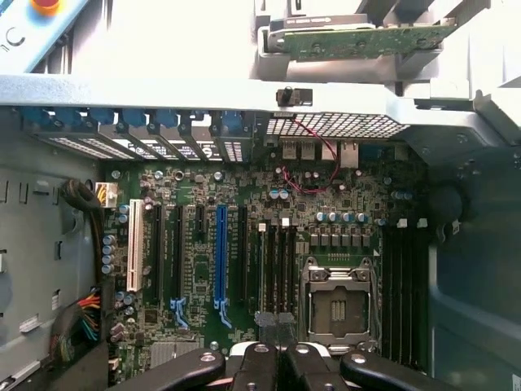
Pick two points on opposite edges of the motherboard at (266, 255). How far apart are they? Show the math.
Physical size: about 27.3 cm
Edge pixels: (104, 273), (382, 243)
Apparent size = sqrt((382 - 104)^2 + (273 - 243)^2) = 280 px
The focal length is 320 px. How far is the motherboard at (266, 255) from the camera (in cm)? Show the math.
Depth = focal length * physical size / apparent size = 320 * 27.3 / 280 = 31.2 cm
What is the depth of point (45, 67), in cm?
32.8
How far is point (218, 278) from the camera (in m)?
0.31
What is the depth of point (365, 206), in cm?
32.4
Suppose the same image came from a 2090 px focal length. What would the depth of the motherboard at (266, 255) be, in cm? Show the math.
Depth = focal length * physical size / apparent size = 2090 * 27.3 / 280 = 203.8 cm
